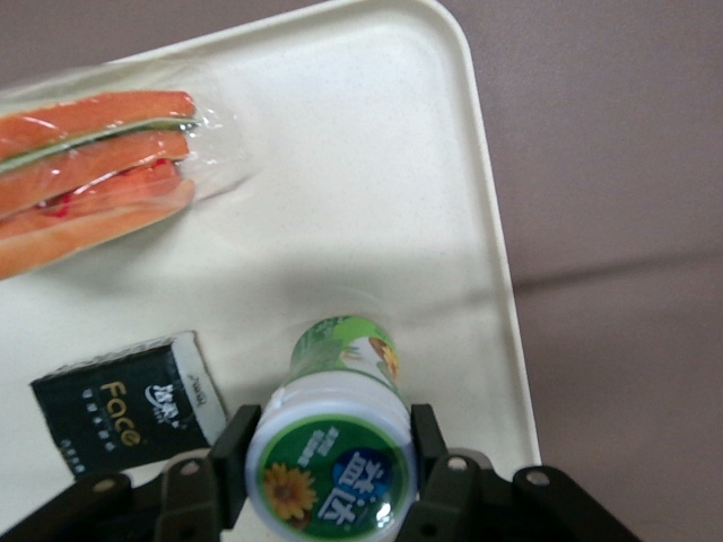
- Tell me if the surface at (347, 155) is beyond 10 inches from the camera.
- nope
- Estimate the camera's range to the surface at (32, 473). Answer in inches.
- roughly 9.4 inches
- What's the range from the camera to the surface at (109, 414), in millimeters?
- roughly 197 millimeters
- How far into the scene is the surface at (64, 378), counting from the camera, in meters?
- roughly 0.196 meters
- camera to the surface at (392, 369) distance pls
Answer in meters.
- roughly 0.194 meters
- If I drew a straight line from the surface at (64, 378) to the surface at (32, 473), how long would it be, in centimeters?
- roughly 9.0 centimeters
